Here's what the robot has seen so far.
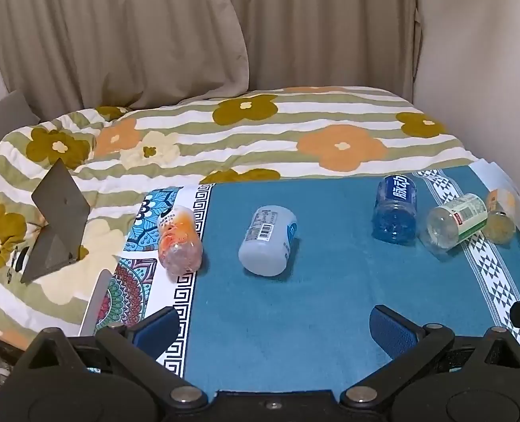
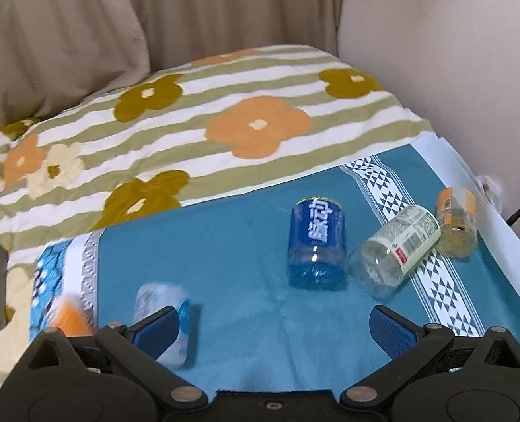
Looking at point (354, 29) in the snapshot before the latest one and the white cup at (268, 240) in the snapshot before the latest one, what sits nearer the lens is the white cup at (268, 240) in the snapshot before the latest one.
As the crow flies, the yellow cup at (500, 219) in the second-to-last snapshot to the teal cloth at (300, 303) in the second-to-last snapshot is 335 millimetres.
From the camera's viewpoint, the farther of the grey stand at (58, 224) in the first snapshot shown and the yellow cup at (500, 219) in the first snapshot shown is the grey stand.
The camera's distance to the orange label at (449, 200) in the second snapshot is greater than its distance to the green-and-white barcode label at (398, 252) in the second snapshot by 51 millimetres.
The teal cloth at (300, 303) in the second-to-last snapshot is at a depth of 342 millimetres.
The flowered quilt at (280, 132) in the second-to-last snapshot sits 1031 millimetres from the camera.
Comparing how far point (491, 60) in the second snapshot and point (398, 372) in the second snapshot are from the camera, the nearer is point (398, 372) in the second snapshot.
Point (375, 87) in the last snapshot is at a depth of 898 millimetres.
